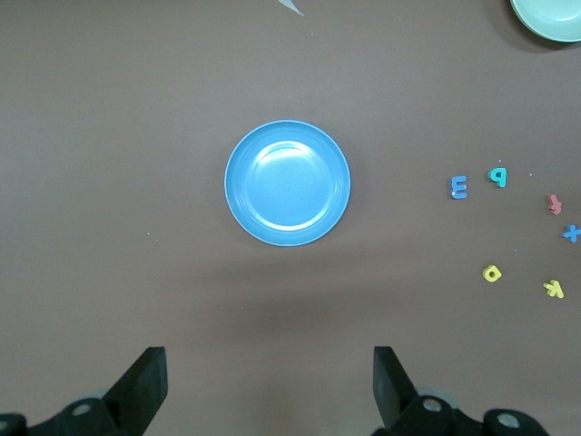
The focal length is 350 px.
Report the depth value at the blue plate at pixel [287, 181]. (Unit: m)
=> Somewhere near 0.569 m.
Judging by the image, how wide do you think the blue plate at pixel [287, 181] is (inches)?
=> About 7.7 in, judging by the image.
